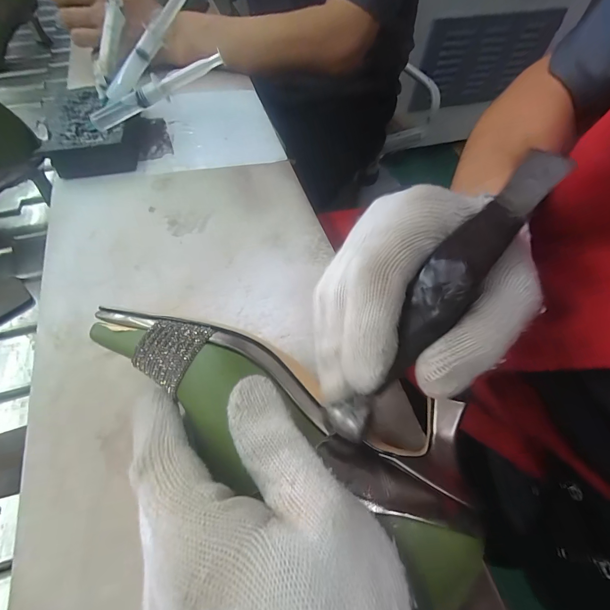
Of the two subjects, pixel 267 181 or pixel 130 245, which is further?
pixel 267 181

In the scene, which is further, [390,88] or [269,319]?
[390,88]

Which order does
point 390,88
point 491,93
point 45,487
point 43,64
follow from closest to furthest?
point 45,487
point 43,64
point 390,88
point 491,93

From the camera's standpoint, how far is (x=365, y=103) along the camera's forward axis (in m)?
0.761

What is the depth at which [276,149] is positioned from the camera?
15.72 inches

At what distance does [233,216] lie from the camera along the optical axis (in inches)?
12.77

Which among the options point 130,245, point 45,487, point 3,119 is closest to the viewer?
point 45,487

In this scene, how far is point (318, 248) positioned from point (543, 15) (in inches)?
62.39

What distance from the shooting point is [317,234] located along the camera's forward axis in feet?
1.044

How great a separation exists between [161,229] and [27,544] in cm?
24.5

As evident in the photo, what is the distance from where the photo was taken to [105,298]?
0.272m

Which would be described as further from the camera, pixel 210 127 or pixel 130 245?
pixel 210 127

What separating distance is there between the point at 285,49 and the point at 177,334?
453mm

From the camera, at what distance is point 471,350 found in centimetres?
13.7

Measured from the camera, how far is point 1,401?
280mm

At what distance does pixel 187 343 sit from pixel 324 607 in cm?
12.4

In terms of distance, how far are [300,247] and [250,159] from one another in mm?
145

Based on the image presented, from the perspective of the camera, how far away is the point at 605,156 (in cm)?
18.4

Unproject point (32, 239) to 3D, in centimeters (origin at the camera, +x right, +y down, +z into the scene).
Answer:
(-31.5, -7.5, 38.4)

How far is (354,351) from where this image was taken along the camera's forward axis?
142 millimetres

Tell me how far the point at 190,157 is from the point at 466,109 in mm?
1518

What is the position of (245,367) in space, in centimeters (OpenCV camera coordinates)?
(-3.2, 3.3, 17.6)

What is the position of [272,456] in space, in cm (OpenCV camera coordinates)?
(-1.3, 6.2, 13.7)
